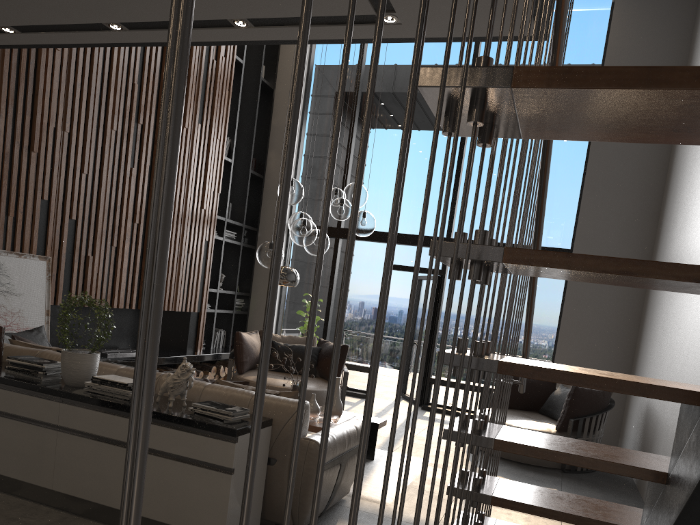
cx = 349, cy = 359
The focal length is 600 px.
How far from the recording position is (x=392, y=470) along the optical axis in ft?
17.1

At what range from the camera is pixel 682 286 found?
3.56 ft

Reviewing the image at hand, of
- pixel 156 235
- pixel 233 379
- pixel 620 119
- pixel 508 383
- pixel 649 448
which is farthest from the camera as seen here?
pixel 233 379

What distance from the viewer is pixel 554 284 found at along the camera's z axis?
27.2 feet

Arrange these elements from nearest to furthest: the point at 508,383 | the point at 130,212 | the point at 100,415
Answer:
the point at 508,383 → the point at 100,415 → the point at 130,212

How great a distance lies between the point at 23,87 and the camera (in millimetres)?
5057

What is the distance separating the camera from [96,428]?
3.33 m

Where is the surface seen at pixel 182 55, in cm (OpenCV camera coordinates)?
(-7, -13, 26)

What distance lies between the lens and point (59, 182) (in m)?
5.57

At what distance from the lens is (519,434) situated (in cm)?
169

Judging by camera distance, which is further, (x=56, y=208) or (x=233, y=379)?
(x=233, y=379)

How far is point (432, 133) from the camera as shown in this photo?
8762mm

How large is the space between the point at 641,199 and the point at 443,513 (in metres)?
5.52

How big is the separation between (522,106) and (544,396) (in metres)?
6.58

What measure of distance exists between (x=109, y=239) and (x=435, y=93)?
604cm

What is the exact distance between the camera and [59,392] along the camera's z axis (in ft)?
11.1

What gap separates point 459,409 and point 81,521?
6.23 meters

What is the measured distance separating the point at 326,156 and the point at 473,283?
28.6 ft

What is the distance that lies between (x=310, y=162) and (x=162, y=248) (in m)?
9.67

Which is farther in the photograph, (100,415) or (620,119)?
(100,415)

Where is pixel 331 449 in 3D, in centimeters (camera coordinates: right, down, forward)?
(-11, 53, 352)

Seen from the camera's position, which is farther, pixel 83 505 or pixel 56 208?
pixel 56 208

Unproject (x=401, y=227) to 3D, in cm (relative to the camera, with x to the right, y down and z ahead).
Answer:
(77, -199, 898)
